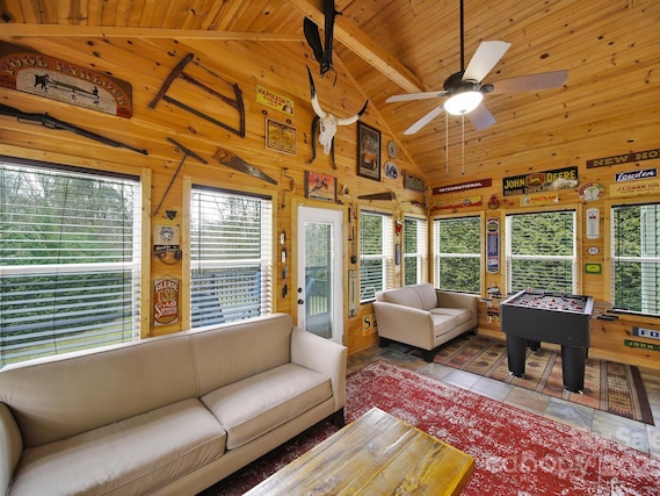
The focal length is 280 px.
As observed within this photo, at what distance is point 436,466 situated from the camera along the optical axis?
1.41m

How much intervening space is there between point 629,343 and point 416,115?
416cm

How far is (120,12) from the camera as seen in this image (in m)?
1.90

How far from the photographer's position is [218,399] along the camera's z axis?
1.99 meters

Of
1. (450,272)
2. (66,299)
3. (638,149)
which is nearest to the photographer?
(66,299)

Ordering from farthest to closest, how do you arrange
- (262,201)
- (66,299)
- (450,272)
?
(450,272)
(262,201)
(66,299)

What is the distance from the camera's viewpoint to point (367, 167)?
4.25m

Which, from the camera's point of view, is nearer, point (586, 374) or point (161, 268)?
point (161, 268)

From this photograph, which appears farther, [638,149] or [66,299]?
[638,149]

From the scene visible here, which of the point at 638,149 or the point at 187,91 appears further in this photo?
the point at 638,149

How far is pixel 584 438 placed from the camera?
228 cm

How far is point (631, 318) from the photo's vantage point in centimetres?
376

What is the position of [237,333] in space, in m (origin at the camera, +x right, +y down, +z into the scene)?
(-0.81, 0.74, 2.38)

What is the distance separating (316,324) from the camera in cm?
362

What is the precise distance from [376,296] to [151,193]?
327cm

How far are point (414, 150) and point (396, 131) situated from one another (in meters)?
0.51

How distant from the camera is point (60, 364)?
1.64 m

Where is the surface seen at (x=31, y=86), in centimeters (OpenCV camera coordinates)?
(-198, -107, 177)

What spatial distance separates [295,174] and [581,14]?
10.4ft

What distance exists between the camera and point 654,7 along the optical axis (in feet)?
8.59

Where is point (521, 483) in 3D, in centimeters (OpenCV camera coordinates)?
(123, 152, 185)

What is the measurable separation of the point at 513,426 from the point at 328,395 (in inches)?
62.4

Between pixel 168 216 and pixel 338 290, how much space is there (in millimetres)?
2284
